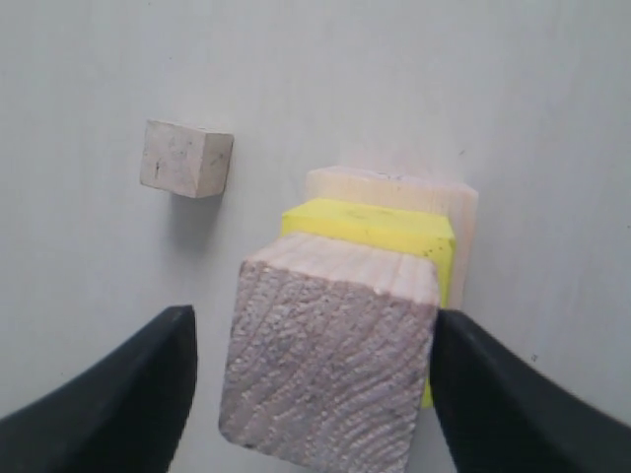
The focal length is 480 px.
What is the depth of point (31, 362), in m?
0.376
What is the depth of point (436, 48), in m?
0.284
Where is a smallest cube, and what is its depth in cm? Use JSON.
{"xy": [185, 159], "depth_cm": 28.6}
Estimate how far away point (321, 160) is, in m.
0.307
